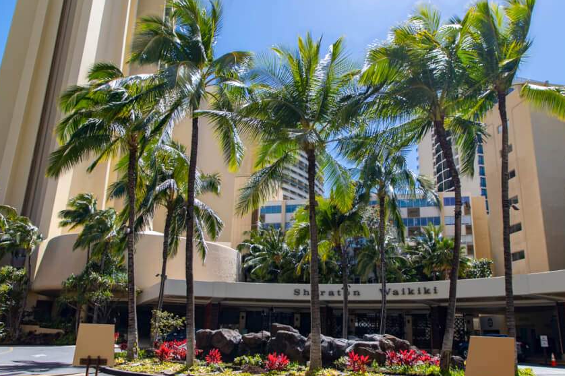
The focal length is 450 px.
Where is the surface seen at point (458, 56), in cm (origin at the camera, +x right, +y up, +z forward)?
(569, 425, 1440)

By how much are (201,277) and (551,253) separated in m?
28.6

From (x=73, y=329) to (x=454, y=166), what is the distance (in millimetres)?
29800

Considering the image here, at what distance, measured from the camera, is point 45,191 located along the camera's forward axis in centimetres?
3937

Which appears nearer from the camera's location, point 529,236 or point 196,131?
point 196,131

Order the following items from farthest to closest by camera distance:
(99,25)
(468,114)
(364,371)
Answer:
(99,25), (468,114), (364,371)

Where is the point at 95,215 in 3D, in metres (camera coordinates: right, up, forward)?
(-13.93, -2.05, 33.55)

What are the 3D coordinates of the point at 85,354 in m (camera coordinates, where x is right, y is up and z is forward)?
(-2.72, -2.29, 6.15)

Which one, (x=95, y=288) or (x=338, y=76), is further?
(x=95, y=288)

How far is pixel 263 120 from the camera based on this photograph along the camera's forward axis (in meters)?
15.1

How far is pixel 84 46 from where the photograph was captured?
42697mm

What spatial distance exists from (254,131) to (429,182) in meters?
12.5

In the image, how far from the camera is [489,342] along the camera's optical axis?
4826 millimetres

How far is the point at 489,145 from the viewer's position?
4289 cm

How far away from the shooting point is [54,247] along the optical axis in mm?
36452

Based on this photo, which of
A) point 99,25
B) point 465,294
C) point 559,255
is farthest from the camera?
point 99,25

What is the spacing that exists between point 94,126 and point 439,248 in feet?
104

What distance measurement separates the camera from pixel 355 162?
16.6 meters

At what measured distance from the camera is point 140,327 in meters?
41.2

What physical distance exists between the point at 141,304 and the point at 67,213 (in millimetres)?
8996

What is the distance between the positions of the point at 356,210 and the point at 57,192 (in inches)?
1059

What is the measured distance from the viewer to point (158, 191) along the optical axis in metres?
21.5

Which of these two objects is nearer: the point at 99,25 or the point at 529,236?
the point at 529,236
